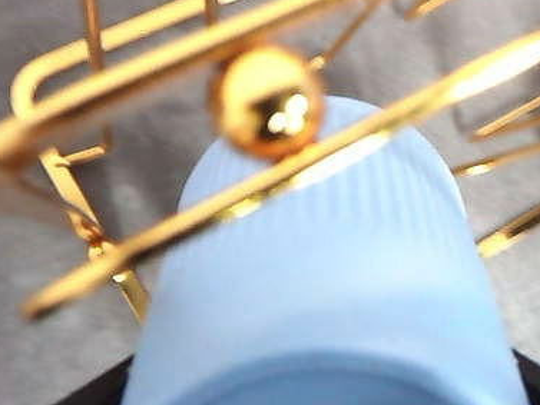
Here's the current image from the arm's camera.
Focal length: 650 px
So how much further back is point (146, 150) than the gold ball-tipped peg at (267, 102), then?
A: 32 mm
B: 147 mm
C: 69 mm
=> B
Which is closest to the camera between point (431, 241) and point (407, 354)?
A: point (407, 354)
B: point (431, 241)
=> A
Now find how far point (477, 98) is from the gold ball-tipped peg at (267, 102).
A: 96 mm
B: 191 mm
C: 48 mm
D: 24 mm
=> B
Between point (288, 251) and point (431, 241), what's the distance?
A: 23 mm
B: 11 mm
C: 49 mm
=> A
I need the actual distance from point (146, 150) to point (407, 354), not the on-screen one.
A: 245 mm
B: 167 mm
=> B
